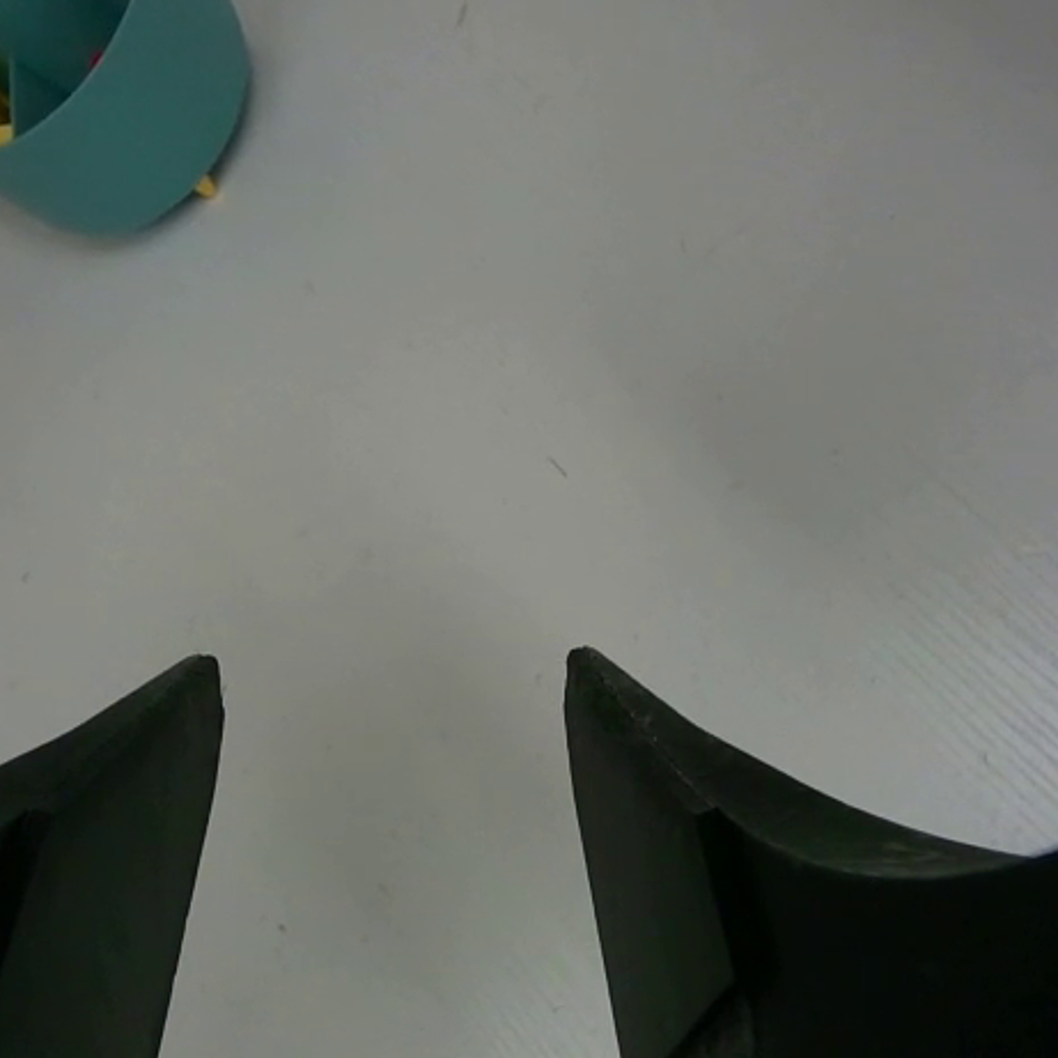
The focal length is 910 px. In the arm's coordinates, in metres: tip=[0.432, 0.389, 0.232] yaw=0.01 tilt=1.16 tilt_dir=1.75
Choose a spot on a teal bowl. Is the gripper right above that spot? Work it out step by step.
Teal bowl: at (111, 148)
Going straight down, the gripper lands at: (611, 737)
Offset right in the picture: about -0.187 m
Offset up in the picture: about 0.251 m
Picture right, in the arm's axes = (cos(yaw), sin(yaw)) = (cos(0.01), sin(0.01)) = (1.000, 0.010)
Picture up, in the arm's axes = (-sin(yaw), cos(yaw)) = (-0.010, 1.000)
Move = offset right * picture right + offset up * picture up = -0.187 * (1.000, 0.010) + 0.251 * (-0.010, 1.000) = (-0.190, 0.249) m
Target = tip + move = (0.432, 0.389) + (-0.190, 0.249) = (0.242, 0.638) m
Length of the move = sqrt((-0.190)^2 + 0.249^2) = 0.313 m
Lined up (within 0.02 m)? 0.313 >= 0.02, so no
